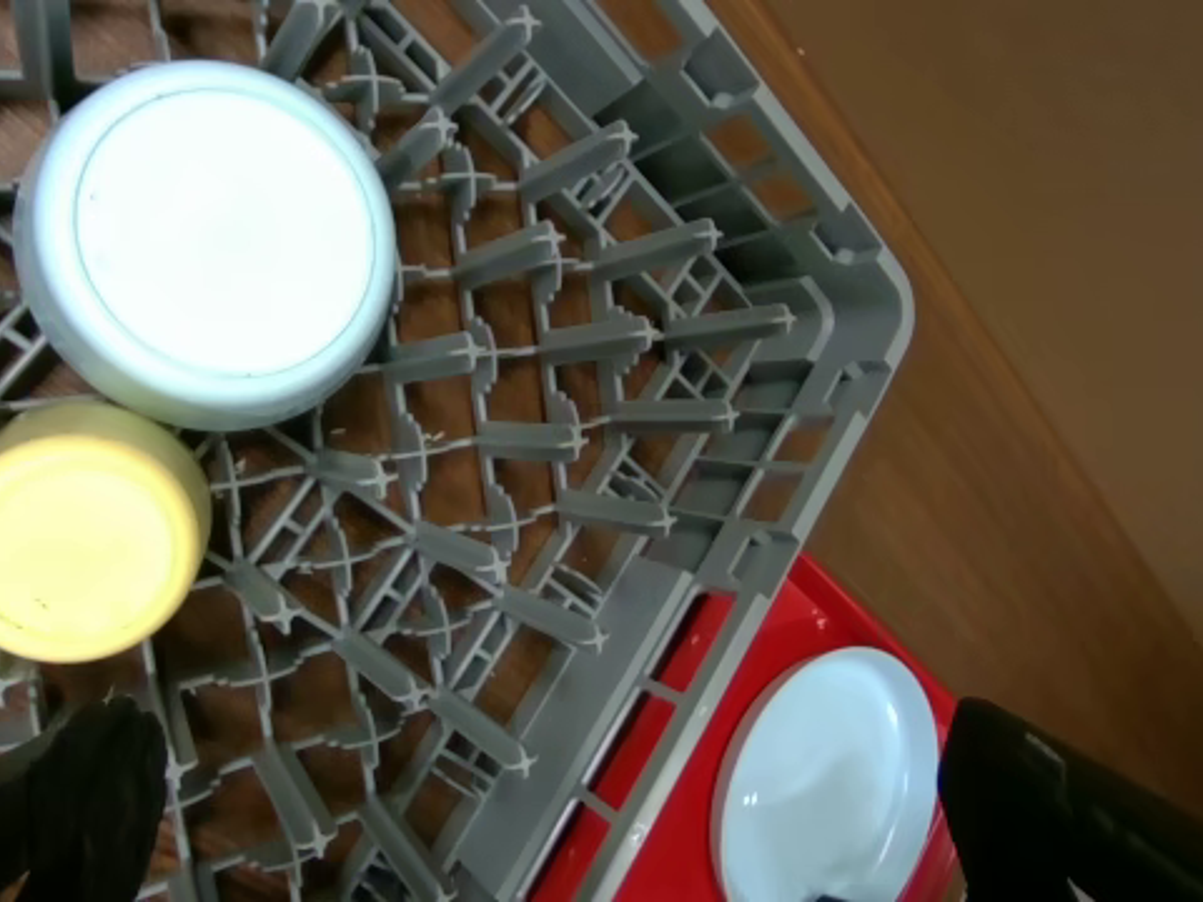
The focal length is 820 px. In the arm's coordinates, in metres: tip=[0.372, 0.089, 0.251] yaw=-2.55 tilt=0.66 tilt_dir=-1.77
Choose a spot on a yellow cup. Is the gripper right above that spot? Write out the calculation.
Yellow cup: at (78, 532)
Where the gripper would land: (235, 531)
Offset right in the image ≈ -0.050 m
Offset up in the image ≈ 0.011 m
Image right, in the arm's axes = (cos(yaw), sin(yaw)) = (cos(-2.55), sin(-2.55)) = (-0.830, -0.558)
Image up, in the arm's axes = (-sin(yaw), cos(yaw)) = (0.558, -0.830)
Move = offset right · image right + offset up · image up = -0.050 · (-0.830, -0.558) + 0.011 · (0.558, -0.830) = (0.048, 0.019) m
New position = tip + move = (0.372, 0.089) + (0.048, 0.019) = (0.420, 0.108) m
Distance to move = √(0.048² + 0.019²) = 0.052 m
Lined up (within 0.02 m)? 0.052 ≥ 0.02, so no
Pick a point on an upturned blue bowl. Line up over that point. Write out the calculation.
Upturned blue bowl: at (206, 239)
Where the gripper would land: (235, 531)
Offset right in the image ≈ -0.019 m
Offset up in the image ≈ 0.091 m
Image right, in the arm's axes = (cos(yaw), sin(yaw)) = (cos(-2.55), sin(-2.55)) = (-0.830, -0.558)
Image up, in the arm's axes = (-sin(yaw), cos(yaw)) = (0.558, -0.830)
Move = offset right · image right + offset up · image up = -0.019 · (-0.830, -0.558) + 0.091 · (0.558, -0.830) = (0.067, -0.065) m
New position = tip + move = (0.372, 0.089) + (0.067, -0.065) = (0.439, 0.024) m
Distance to move = √(0.067² + (-0.065)²) = 0.093 m
Lined up before moving (within 0.02 m)? 0.093 ≥ 0.02, so no
